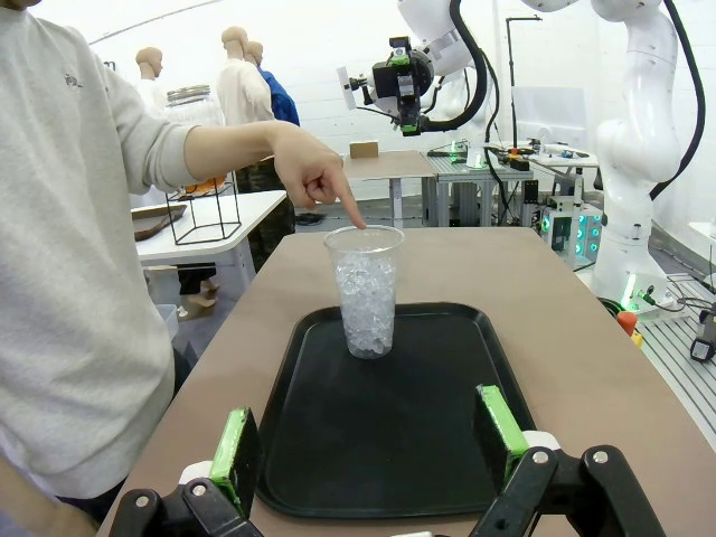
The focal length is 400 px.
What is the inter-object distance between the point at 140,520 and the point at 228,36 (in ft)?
9.04

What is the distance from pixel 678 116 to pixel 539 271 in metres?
3.16

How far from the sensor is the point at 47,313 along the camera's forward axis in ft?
0.94

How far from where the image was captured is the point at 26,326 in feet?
0.88

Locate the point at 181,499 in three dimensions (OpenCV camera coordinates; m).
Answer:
(-0.048, 0.055, 0.088)

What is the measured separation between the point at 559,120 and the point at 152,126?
2.40 metres

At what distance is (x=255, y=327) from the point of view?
1.882 ft

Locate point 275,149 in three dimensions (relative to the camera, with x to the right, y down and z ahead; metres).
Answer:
(-0.106, -0.165, 0.447)

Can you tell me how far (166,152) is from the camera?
0.45m

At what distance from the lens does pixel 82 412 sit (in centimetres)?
32.1

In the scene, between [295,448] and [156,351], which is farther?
[156,351]

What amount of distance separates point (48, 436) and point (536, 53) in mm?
4573

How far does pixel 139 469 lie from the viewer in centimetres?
33.2

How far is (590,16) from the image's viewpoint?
320.8 cm

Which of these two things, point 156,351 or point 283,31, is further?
point 283,31

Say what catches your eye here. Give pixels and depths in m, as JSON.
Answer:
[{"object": "iced cup", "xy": [368, 291], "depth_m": 0.445}, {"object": "black tray", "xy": [337, 449], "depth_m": 0.365}]

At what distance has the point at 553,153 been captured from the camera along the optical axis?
7.954ft

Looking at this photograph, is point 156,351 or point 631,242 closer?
point 156,351
